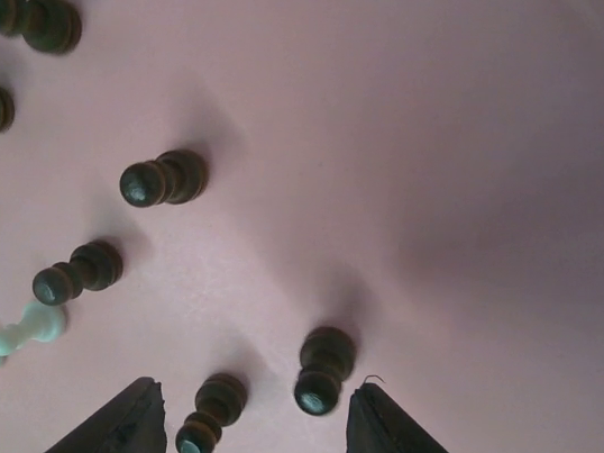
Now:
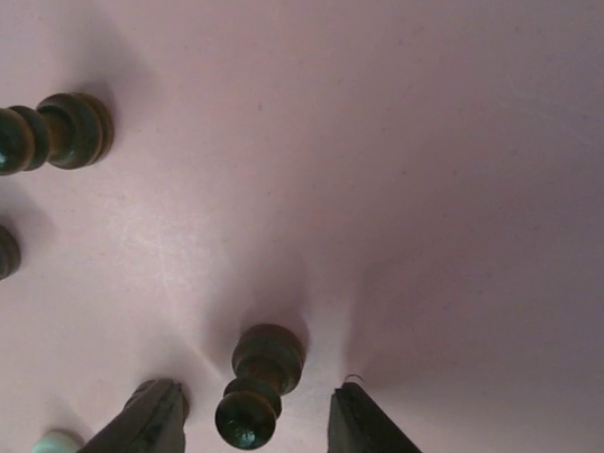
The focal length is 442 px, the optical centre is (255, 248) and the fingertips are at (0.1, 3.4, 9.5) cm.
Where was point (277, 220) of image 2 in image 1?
[332, 247]
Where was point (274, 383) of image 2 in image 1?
[338, 369]
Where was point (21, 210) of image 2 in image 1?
[129, 234]
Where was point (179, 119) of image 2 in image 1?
[257, 170]
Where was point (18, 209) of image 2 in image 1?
[126, 233]
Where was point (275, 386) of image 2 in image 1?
[338, 371]
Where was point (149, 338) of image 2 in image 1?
[220, 338]
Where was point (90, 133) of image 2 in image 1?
[195, 178]
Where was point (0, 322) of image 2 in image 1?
[98, 322]
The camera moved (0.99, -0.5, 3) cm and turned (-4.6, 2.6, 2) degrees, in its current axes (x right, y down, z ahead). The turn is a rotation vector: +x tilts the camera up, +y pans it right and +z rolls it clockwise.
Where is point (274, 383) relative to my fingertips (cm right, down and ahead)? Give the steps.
Same point in image 1: (338, 369)
Lens distortion: small
With the camera's turn undone = (338, 369) rotated by (4.6, -2.6, -2) degrees = (320, 328)
Shift in y = 328 - 383 = -55 px
Pixels from centre = 328 - 248 = 80 px
Depth = (focal length × move down - pixels from centre × move ahead) / shift = (442 × (-0.5) - 80 × 3) / (-55) = (-221 - 240) / (-55) = -461 / (-55) = 8.4 cm
Right of the camera = (x - centre x) × depth / focal length = (274 - 255) × 8.4 / 442 = 0.4 cm
Down from the camera = (y - centre y) × depth / focal length = (383 - 248) × 8.4 / 442 = 2.6 cm
From the fingertips = (right, down, depth) - fingertips = (0.4, 2.6, 8.4) - (0.1, 3.4, 9.5) = (0.3, -0.8, -1.1) cm
Between the fingers? maybe
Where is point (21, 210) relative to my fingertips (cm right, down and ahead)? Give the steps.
Same point in image 1: (129, 234)
Lens distortion: small
With the camera's turn undone = (129, 234) rotated by (4.6, -2.6, -2) degrees = (105, 203)
Shift in x = 105 - 21 = 84 px
Pixels from centre = 105 - 255 = -150 px
Depth = (focal length × move right - pixels from centre × move ahead) / shift = (442 × 0.99 - (-150) × 3) / 84 = (437.58 - (-450)) / 84 = 887.58 / 84 = 10.6 cm
Right of the camera = (x - centre x) × depth / focal length = (21 - 255) × 10.6 / 442 = -5.6 cm
Down from the camera = (y - centre y) × depth / focal length = (210 - 248) × 10.6 / 442 = -0.9 cm
From the fingertips = (right, down, depth) - fingertips = (-5.6, -0.9, 10.6) - (0.1, 3.4, 9.5) = (-5.7, -4.3, 1.1) cm
Between the fingers? no
